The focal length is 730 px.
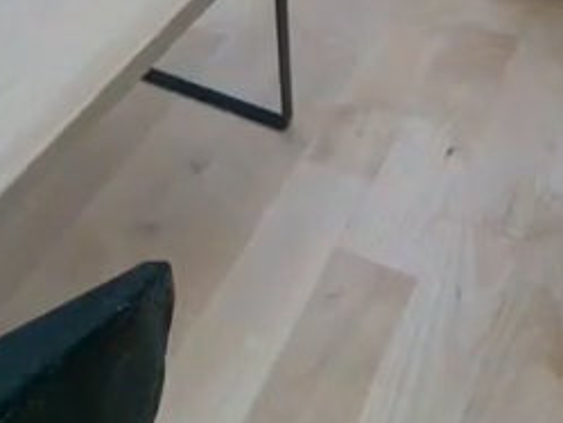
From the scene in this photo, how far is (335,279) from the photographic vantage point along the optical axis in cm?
39.6

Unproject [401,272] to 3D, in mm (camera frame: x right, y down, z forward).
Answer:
(66, 33, 397)

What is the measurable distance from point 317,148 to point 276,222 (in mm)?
60

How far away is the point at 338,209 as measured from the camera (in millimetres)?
424

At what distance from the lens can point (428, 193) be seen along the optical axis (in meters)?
0.43

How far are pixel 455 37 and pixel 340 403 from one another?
281mm

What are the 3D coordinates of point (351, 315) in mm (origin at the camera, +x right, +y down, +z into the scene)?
(37, 53, 383)

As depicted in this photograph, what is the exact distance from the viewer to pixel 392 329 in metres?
0.38

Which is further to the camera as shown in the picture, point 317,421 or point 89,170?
point 89,170

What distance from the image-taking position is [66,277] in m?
0.41

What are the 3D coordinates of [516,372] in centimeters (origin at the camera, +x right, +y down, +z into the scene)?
(11.7, 7.9, 35.9)

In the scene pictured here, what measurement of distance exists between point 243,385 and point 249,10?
0.941ft

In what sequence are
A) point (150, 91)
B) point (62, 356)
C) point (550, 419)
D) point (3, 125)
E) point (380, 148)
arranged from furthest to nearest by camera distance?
point (150, 91)
point (380, 148)
point (550, 419)
point (3, 125)
point (62, 356)

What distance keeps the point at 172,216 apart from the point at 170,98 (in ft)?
0.31

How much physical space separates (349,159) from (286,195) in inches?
1.84

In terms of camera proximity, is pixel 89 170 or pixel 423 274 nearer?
pixel 423 274

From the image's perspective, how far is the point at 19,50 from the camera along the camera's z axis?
0.29 meters

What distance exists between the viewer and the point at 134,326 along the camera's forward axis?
95 millimetres

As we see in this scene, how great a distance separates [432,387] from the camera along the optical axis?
358 millimetres

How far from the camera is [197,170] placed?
44.6 centimetres

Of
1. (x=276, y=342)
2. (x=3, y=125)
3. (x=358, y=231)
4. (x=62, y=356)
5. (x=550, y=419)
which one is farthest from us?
(x=358, y=231)

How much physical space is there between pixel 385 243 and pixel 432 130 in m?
0.09

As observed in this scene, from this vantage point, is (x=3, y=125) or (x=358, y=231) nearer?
(x=3, y=125)
